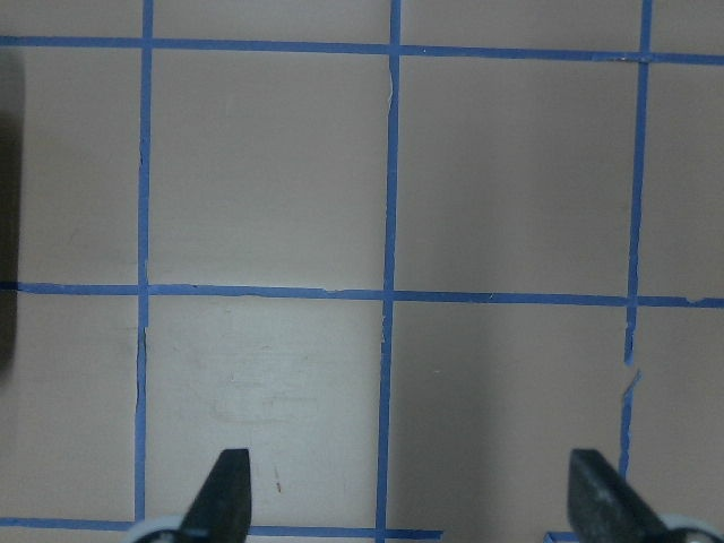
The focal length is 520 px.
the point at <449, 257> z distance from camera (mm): 509
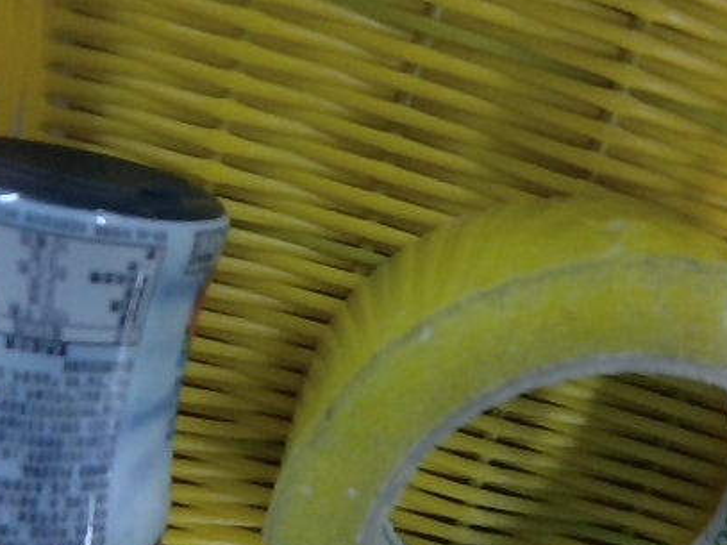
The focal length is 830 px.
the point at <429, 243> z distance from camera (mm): 152
